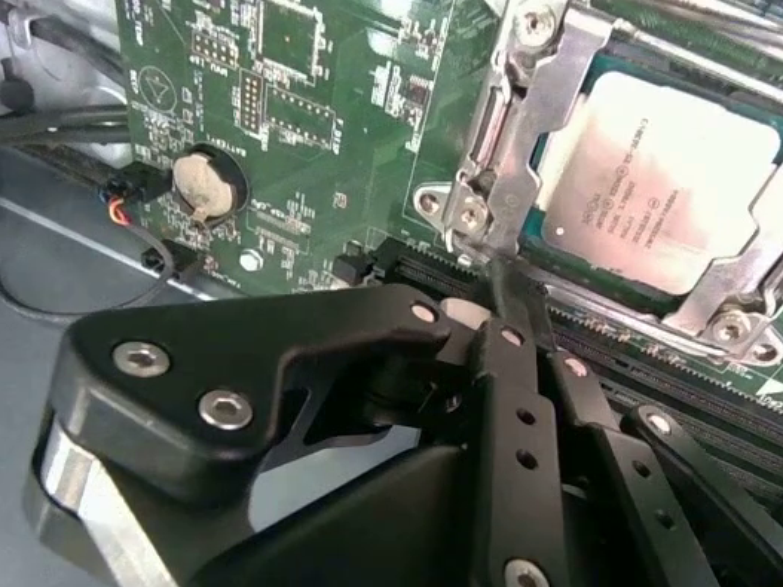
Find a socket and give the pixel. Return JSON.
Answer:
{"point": [546, 135]}
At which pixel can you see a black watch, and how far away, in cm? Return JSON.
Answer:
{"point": null, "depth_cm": null}
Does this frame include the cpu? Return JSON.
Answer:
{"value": true}
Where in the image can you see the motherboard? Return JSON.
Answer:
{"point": [306, 94]}
